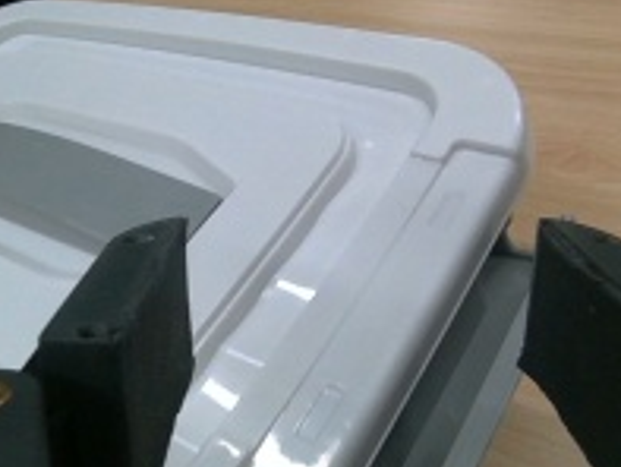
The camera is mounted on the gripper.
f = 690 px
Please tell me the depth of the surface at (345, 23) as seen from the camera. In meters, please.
Around 0.472 meters.
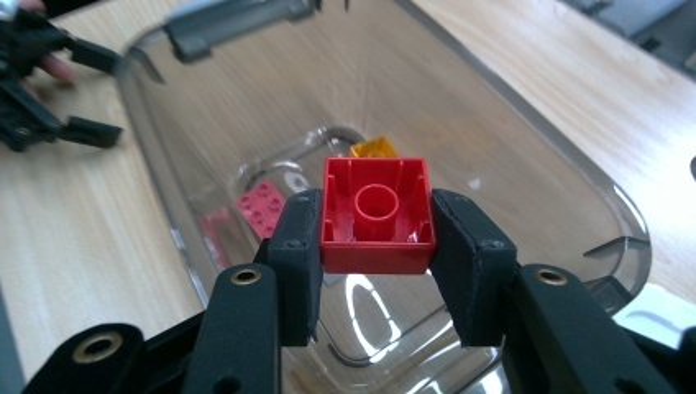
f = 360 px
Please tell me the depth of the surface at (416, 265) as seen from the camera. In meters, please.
Around 0.096 meters.
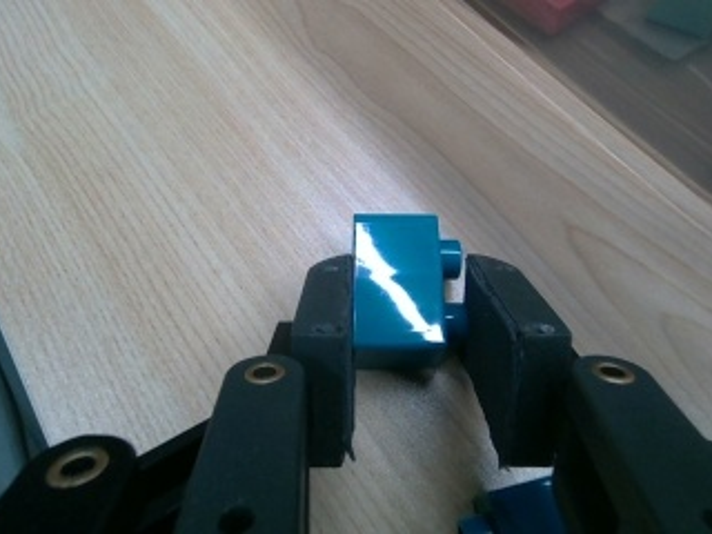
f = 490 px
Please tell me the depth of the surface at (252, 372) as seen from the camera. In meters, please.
Around 0.069 meters.
